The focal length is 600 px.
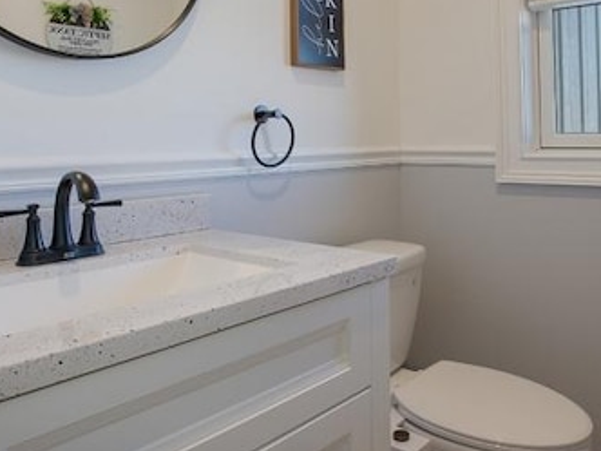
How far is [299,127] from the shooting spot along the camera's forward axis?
173cm

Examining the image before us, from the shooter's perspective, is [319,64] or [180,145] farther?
[319,64]

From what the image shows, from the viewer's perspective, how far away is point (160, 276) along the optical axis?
123 centimetres

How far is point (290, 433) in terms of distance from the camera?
0.91 metres

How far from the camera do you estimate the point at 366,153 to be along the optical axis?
6.43 feet

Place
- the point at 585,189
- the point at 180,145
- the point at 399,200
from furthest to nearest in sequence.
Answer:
the point at 399,200
the point at 585,189
the point at 180,145

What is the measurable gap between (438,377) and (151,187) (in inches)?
35.3

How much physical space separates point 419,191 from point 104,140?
1.15 meters

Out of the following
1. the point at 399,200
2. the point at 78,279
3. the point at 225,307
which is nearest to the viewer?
the point at 225,307

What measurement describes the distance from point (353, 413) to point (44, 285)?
557 millimetres

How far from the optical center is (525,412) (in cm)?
142

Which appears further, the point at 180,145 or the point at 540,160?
the point at 540,160

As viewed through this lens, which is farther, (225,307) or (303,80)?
(303,80)

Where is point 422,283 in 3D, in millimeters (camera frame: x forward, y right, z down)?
(2120, 438, 203)

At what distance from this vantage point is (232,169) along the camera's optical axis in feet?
5.11

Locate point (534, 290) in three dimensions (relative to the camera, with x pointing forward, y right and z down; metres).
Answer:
(1.86, 0.75, 0.21)

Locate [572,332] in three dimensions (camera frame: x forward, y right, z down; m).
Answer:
(1.80, 0.84, 0.33)

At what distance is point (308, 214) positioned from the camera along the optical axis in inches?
70.2

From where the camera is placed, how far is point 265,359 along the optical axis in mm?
880

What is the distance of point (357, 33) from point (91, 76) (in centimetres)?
93

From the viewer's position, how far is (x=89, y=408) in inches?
27.1

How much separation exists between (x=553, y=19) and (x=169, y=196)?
1.32 m

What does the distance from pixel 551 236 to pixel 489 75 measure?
548 mm
